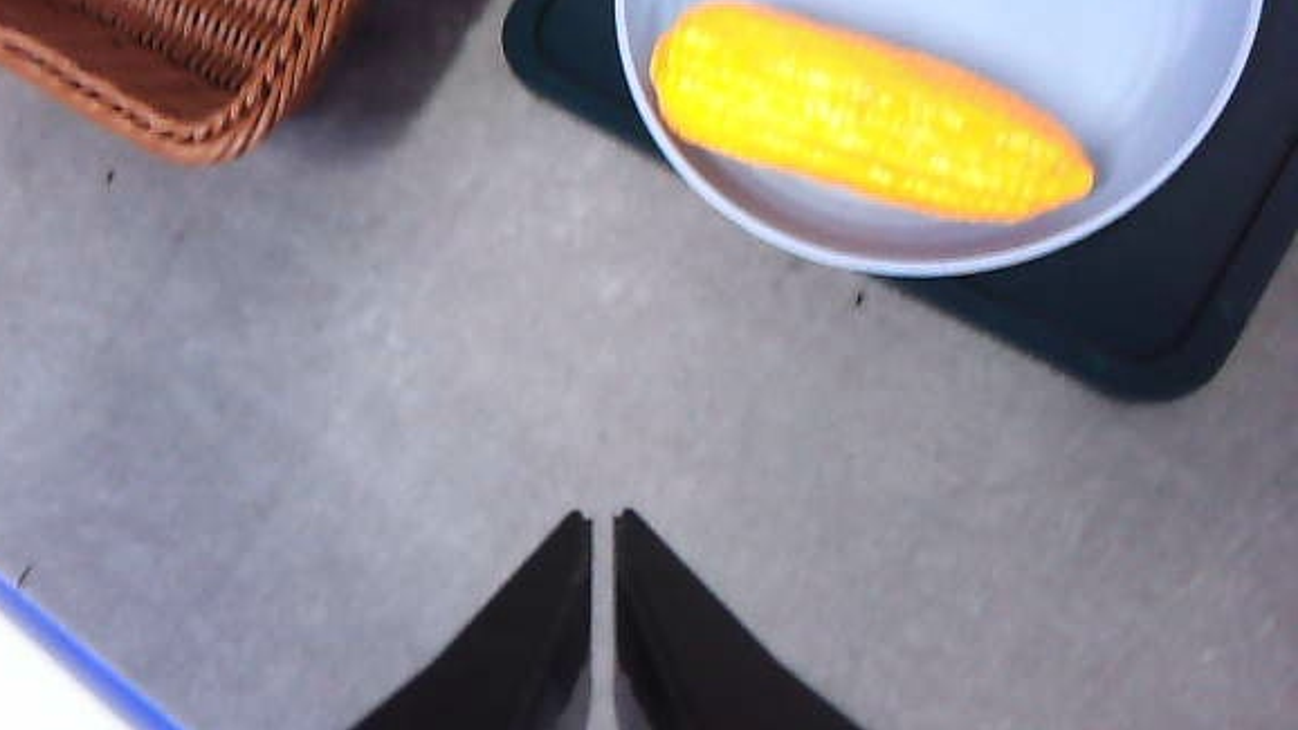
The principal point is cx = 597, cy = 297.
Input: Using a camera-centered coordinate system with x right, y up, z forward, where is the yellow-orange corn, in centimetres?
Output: [5.1, 6.6, 31.4]
